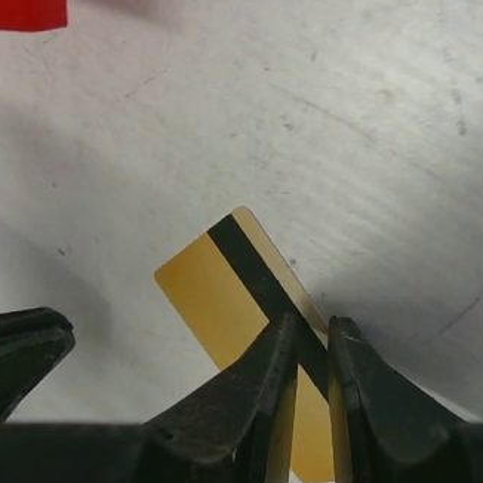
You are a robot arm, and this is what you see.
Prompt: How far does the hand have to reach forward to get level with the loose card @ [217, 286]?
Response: 21 millimetres from the fingertips.

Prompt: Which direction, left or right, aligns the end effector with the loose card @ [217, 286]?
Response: Left, that's it.

